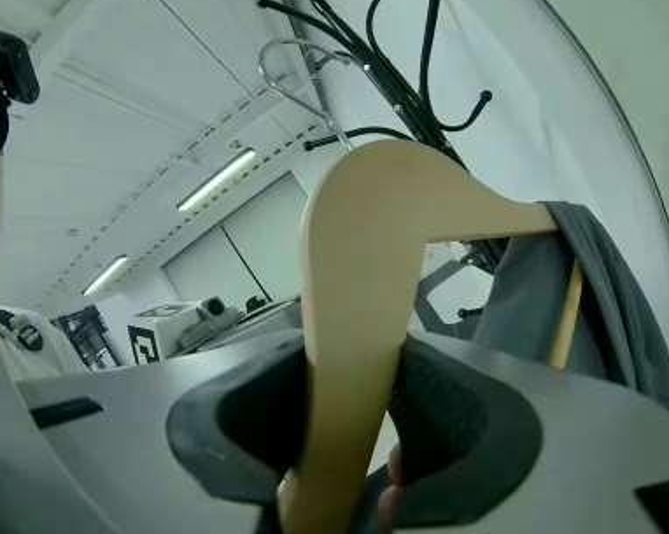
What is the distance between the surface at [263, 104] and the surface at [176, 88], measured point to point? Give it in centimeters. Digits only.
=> 100.5
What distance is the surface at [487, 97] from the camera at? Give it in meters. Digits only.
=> 0.345
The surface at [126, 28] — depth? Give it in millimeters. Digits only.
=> 875
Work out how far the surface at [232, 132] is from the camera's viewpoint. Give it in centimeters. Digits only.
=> 248.9
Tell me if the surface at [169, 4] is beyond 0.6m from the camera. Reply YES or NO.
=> YES
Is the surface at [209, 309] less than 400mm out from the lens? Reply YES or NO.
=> YES
